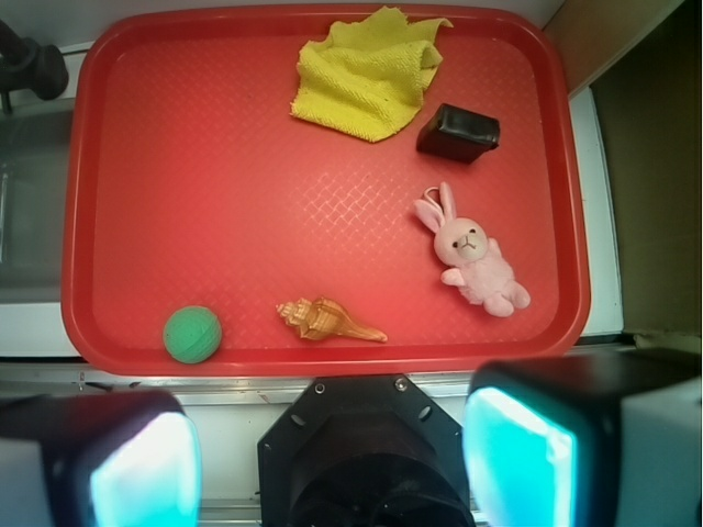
Find the distance between the point at <107, 43> and the camera. (Unit: inches) Digits only.
Answer:
11.6
What distance separates the point at <326, 381> from the camera, in inches? Digits only.
Answer:
10.9
please estimate depth for the point at <473, 102>
(Unit: inches) Digits only.
Answer:
12.0
Range to the point at <642, 138>, in inches? Digits only.
Answer:
10.6
Say the depth of the point at <426, 338>. (Unit: inches) Digits only.
Answer:
11.5
distance camera the point at <129, 172>
(Unit: inches) Digits only.
Answer:
11.7
Estimate the distance from the camera to the point at <277, 132>. (Unit: inches) Digits only.
Answer:
11.8
